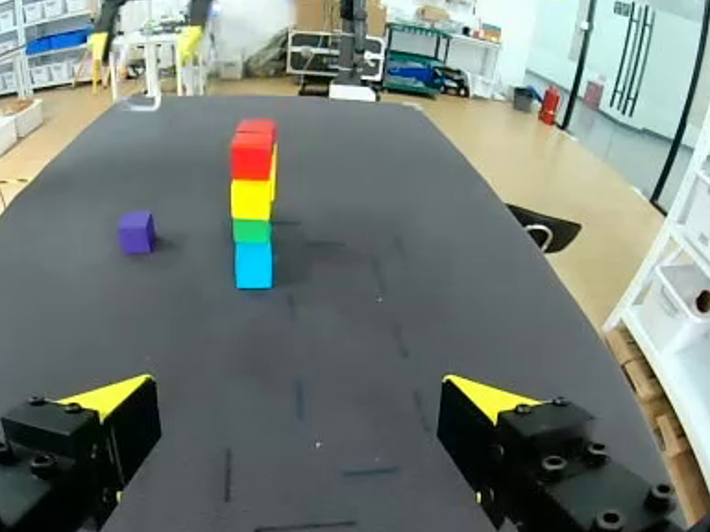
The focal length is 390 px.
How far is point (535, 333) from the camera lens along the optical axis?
33.2 cm

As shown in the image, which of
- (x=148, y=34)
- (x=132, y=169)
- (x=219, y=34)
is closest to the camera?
(x=132, y=169)

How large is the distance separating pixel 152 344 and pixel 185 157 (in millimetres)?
335

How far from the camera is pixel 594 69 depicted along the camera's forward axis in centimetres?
358.6

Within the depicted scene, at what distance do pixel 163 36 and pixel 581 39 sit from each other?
14.971 ft

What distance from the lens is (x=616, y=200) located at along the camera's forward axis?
2731 millimetres

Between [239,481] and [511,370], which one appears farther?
[511,370]

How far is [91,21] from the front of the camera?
2929 mm

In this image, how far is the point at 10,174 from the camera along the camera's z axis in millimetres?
1816

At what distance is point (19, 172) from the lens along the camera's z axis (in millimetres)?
1839

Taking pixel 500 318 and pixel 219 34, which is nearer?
pixel 500 318

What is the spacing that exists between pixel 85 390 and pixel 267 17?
458.2cm

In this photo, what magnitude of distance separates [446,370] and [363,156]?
37.9 cm

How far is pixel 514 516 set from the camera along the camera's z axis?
0.208ft

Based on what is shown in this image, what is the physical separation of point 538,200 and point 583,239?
445 mm

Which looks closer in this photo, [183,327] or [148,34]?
[183,327]

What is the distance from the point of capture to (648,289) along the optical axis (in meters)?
1.327

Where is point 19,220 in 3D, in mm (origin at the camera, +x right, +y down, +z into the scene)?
(-402, -50, 341)

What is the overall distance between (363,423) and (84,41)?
4730 millimetres

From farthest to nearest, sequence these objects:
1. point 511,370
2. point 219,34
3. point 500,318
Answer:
1. point 219,34
2. point 500,318
3. point 511,370

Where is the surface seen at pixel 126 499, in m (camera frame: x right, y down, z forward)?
(-0.129, 0.142, 0.171)

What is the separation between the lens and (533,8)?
13.621 ft

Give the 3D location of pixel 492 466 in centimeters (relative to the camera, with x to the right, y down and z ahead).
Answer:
(3.2, 4.5, 7.6)
